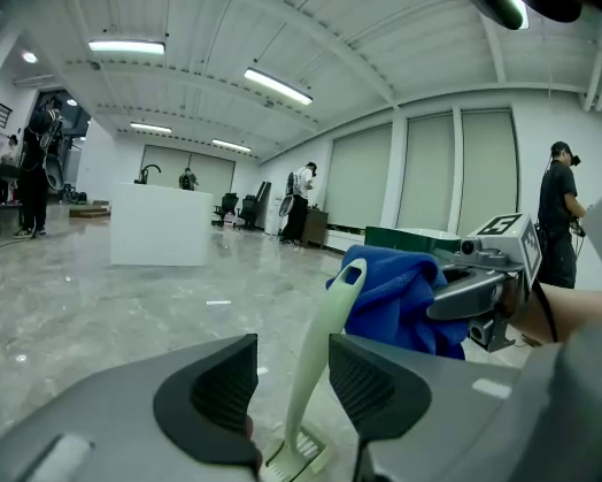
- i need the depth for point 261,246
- 258 cm
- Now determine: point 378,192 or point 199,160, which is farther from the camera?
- point 199,160
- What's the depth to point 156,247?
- 100 cm
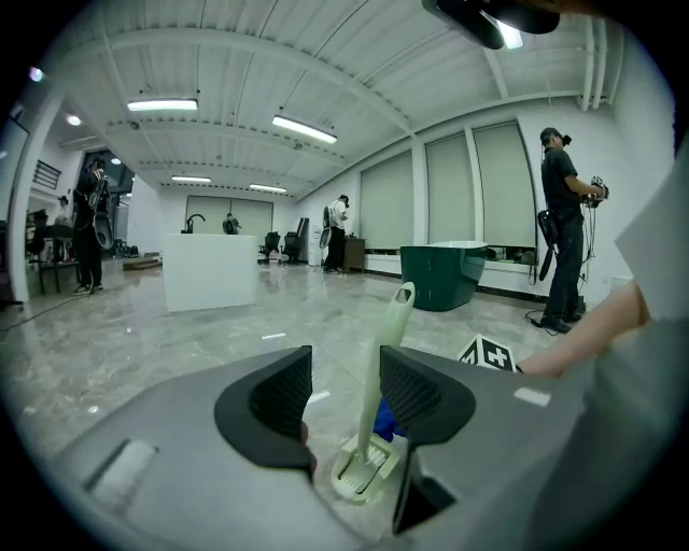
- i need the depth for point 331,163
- 345 cm
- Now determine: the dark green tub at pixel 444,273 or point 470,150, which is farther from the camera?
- point 470,150
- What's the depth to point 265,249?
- 509 cm
